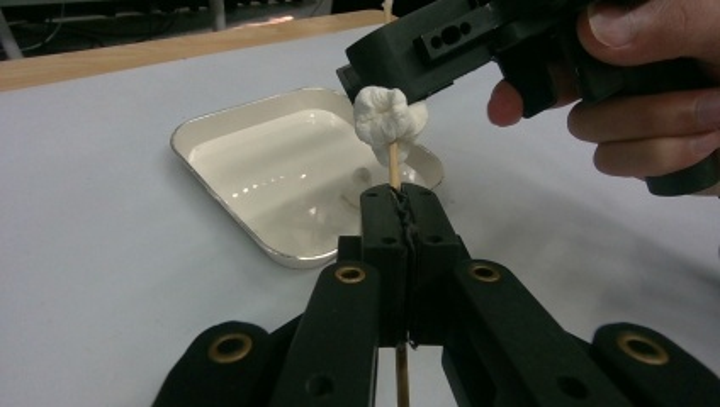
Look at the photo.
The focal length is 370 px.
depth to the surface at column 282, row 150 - 0.281 m
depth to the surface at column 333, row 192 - 0.256 m
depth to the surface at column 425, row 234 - 0.079 m
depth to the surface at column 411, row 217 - 0.088 m
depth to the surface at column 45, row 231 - 0.199 m
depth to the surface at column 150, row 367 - 0.160 m
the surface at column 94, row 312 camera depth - 0.173 m
